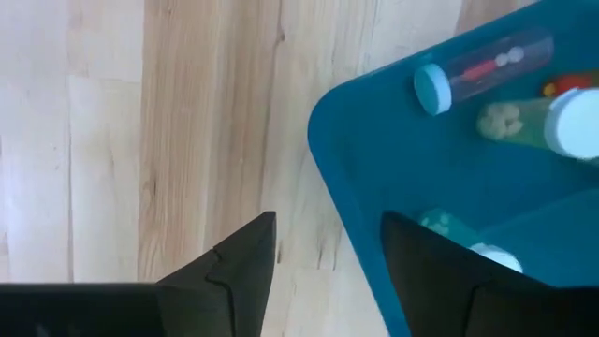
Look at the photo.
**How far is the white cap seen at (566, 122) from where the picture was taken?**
115 mm.

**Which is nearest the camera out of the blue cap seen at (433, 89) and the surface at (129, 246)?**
The blue cap seen at (433, 89).

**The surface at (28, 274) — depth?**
200 mm.

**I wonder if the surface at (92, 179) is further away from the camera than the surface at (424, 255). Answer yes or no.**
Yes.

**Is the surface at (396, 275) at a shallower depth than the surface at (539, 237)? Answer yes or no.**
Yes.

